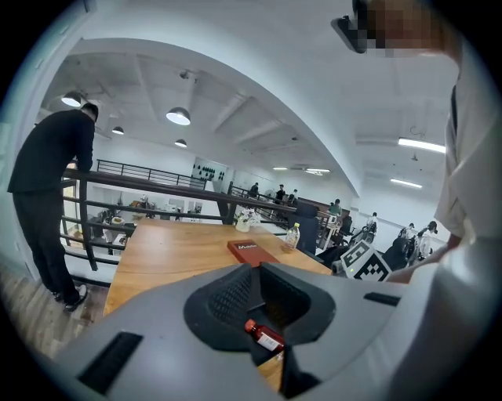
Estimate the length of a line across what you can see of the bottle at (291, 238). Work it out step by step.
Real size ≈ 17.7 cm
Edges: (289, 249), (296, 223)
Size in pixels = √((296 − 289)² + (249 − 223)²) = 27 px
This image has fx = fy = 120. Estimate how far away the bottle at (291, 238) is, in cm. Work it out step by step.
Depth = focal length × real size ÷ size in pixels = 120 × 17.7 ÷ 27 = 78.7 cm
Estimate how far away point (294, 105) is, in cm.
118.1
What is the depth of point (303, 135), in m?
1.620
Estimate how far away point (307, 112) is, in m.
1.349
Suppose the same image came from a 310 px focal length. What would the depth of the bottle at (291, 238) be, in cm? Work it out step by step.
Depth = focal length × real size ÷ size in pixels = 310 × 17.7 ÷ 27 = 203.2 cm
